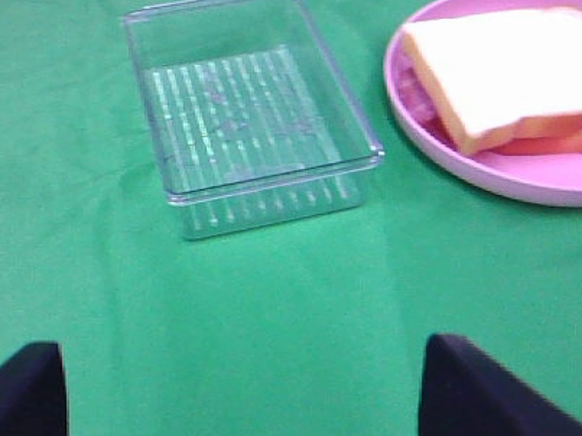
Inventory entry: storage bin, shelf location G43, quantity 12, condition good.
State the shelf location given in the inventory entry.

The shelf location is G43.

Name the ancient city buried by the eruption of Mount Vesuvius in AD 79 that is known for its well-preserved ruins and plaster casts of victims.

Pompeii

Depth of the sandwich at pixel (x=523, y=78) from the viewer (inches)?

That's 18.6 inches.

Point (x=292, y=88) — depth (inches)?

Approximately 21.0 inches.

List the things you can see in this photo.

A clear plastic container, a pink plate with sliced bread, a green cloth and two dark gripper fingers are in view.

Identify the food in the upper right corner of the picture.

Slices of white bread

How much further away from here is point (x=351, y=70) than point (x=0, y=342) (inches)?

Point (x=351, y=70) sits 6.1 inches further back.

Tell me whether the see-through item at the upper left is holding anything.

It is empty.

